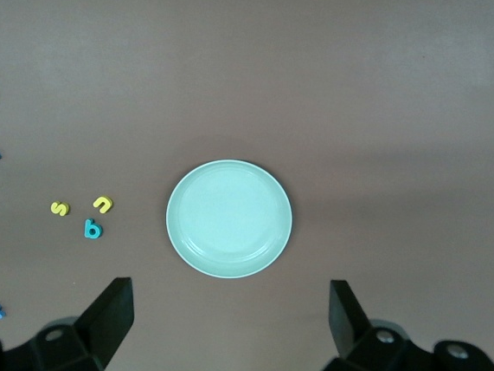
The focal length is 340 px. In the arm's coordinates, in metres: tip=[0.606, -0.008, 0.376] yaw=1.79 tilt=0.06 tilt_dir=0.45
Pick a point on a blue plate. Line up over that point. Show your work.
Blue plate: at (228, 213)
Spot straight below the gripper: (243, 164)
Gap right in the picture ~ -0.026 m
Gap up in the picture ~ -0.085 m
Picture right, in the arm's axes = (cos(yaw), sin(yaw)) = (cos(1.79), sin(1.79)) = (-0.217, 0.976)
Picture up, in the arm's axes = (-sin(yaw), cos(yaw)) = (-0.976, -0.217)
Move = gap right * picture right + gap up * picture up = -0.026 * (-0.217, 0.976) + (-0.085) * (-0.976, -0.217) = (0.089, -0.007) m
New position = tip + move = (0.606, -0.008) + (0.089, -0.007) = (0.695, -0.015) m
Distance to move = sqrt(0.089**2 + (-0.007)**2) = 0.089 m
Lined up before moving (within 0.02 m)? 0.089 >= 0.02, so no
